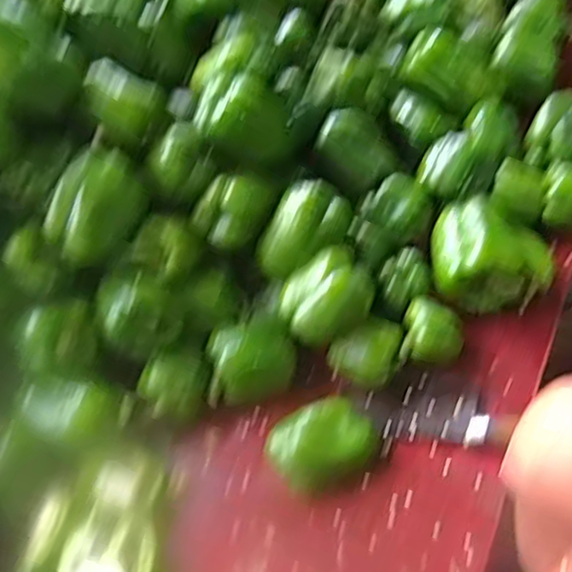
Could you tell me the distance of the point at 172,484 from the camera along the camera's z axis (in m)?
0.594

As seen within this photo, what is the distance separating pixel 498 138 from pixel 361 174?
0.531 feet

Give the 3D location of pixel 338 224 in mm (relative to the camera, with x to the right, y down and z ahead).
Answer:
(53, -57, 667)

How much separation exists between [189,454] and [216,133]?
0.992ft

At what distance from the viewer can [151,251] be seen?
2.137 ft

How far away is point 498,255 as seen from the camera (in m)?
0.633

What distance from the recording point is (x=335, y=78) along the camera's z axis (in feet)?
2.501

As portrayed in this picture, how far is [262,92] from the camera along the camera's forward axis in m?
0.687

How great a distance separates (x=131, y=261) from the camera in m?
0.648

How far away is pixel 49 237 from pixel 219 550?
12.40 inches

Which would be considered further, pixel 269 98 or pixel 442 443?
pixel 269 98

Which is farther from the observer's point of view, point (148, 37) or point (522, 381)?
point (148, 37)

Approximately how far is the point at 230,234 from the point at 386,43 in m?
0.424

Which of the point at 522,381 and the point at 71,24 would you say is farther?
the point at 71,24

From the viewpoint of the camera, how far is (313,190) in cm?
65.8

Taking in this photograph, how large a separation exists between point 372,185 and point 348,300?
0.603 feet

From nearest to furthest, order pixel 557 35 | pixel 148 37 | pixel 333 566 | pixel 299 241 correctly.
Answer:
1. pixel 333 566
2. pixel 299 241
3. pixel 148 37
4. pixel 557 35

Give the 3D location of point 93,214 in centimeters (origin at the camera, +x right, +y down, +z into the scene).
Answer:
(-16.9, -6.0, 64.5)

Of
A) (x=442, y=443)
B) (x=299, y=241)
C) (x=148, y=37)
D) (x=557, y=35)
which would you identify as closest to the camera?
(x=442, y=443)

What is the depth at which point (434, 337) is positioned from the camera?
0.619 metres

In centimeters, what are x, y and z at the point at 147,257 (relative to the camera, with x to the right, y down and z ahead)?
(-12.5, -2.3, 65.3)

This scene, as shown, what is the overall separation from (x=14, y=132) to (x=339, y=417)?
1.212 feet

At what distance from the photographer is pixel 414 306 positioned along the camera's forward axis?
635mm
